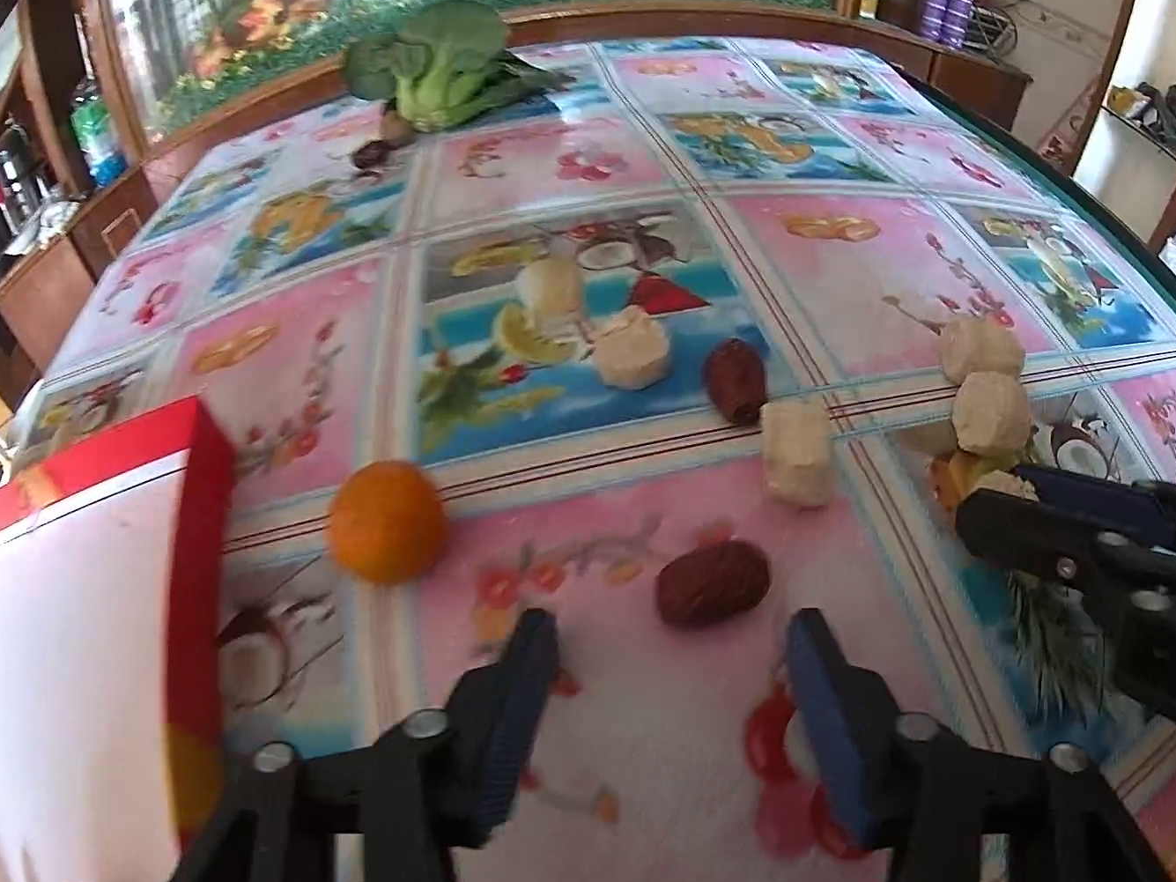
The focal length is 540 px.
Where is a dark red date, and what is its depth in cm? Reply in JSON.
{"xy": [713, 582], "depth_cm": 11.8}
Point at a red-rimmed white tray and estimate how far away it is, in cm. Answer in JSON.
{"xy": [202, 523], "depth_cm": 11.5}
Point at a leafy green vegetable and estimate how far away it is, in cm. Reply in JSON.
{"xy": [438, 74], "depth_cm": 25.9}
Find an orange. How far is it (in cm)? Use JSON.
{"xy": [387, 521], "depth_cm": 11.1}
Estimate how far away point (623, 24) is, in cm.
82.7
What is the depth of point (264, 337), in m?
0.179
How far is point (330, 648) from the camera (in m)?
0.115
